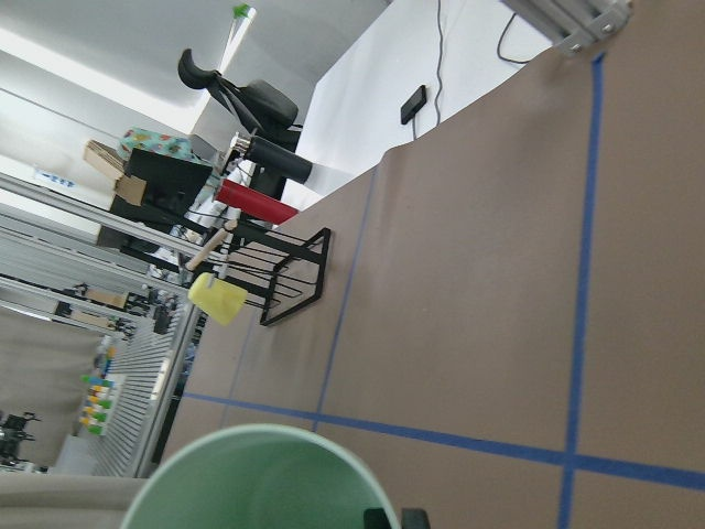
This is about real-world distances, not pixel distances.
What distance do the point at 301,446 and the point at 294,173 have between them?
4.216 feet

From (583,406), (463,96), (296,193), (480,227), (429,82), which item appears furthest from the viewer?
(296,193)

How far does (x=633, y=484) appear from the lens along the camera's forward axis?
31.8 cm

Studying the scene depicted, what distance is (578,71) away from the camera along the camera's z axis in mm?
489

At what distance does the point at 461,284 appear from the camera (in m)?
0.530

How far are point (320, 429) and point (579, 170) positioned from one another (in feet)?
1.471

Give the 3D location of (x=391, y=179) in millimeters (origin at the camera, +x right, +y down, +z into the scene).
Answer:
(57, -124, 752)

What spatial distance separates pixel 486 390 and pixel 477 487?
0.080 m

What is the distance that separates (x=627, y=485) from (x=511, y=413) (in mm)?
108

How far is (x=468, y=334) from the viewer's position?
0.495 m

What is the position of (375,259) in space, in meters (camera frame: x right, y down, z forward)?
(0.031, -0.004, 0.709)

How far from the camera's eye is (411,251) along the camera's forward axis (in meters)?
0.634

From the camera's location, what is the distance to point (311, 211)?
100.4 cm

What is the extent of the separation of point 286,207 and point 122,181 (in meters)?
1.045

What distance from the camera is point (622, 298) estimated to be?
1.207 ft

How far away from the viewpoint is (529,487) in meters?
0.379

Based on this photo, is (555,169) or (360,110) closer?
(555,169)

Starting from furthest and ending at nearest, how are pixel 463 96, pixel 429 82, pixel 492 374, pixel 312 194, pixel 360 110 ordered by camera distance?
pixel 312 194
pixel 360 110
pixel 429 82
pixel 463 96
pixel 492 374

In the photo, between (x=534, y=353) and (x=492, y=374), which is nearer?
(x=534, y=353)

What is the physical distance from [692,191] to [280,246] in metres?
0.590

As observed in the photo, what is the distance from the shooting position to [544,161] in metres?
0.486

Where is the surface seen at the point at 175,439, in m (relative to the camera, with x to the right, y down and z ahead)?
(-0.439, 0.438, 1.260)

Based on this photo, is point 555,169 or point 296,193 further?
point 296,193
